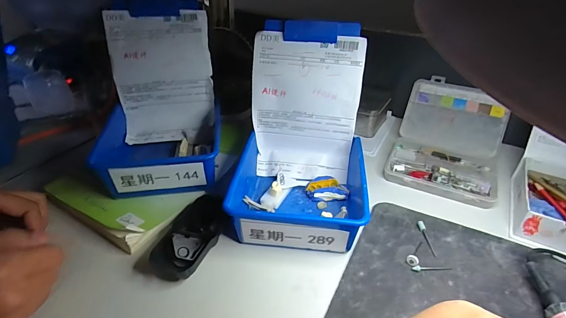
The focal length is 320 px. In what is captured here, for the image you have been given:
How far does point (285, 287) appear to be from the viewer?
0.339m

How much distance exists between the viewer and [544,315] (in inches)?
11.89

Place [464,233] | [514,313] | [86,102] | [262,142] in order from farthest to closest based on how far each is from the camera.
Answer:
[86,102], [262,142], [464,233], [514,313]

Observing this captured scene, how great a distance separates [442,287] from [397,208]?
0.389 ft

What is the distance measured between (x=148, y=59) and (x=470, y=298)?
0.517m

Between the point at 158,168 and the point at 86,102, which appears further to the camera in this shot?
the point at 86,102

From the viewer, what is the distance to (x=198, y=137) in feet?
1.678

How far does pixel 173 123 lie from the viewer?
1.726 feet

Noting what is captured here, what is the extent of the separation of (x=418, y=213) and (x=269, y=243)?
200mm

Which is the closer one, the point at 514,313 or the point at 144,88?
the point at 514,313

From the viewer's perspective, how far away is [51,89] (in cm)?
59.8

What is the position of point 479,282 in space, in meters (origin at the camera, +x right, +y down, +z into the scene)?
(0.211, 0.132, 0.337)

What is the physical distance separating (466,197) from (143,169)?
16.75 inches

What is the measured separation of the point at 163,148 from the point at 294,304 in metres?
0.315

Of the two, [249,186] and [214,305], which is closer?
[214,305]

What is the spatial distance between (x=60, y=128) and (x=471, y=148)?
71.0cm

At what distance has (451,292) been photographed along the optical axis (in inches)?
12.87

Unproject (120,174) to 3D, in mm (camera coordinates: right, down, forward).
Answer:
(-199, 20, 396)

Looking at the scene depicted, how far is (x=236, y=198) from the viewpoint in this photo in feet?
1.251

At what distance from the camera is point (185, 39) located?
48.6 centimetres

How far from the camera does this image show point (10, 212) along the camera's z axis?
1.174 ft

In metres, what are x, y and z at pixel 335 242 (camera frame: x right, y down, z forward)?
(0.058, 0.092, 0.351)

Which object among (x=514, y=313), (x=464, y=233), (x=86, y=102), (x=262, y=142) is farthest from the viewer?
(x=86, y=102)
